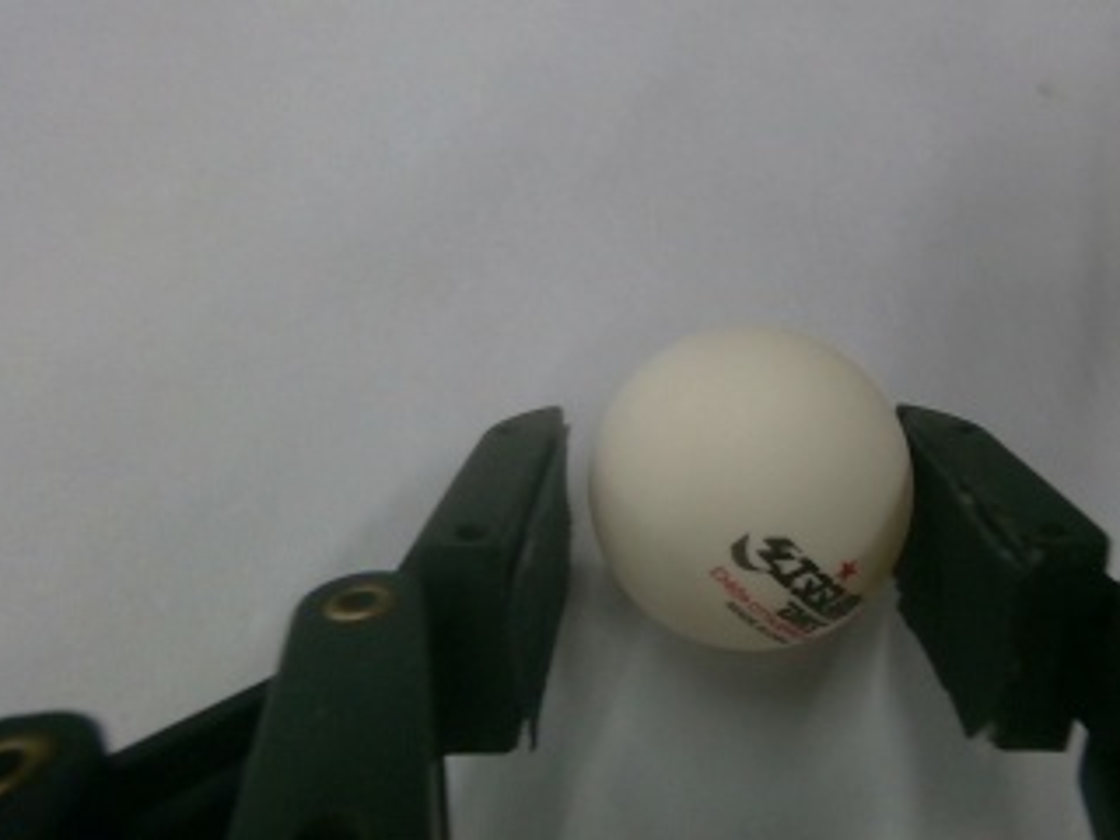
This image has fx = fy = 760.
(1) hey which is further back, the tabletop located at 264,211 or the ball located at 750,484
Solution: It's the tabletop.
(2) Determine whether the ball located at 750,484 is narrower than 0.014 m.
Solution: No
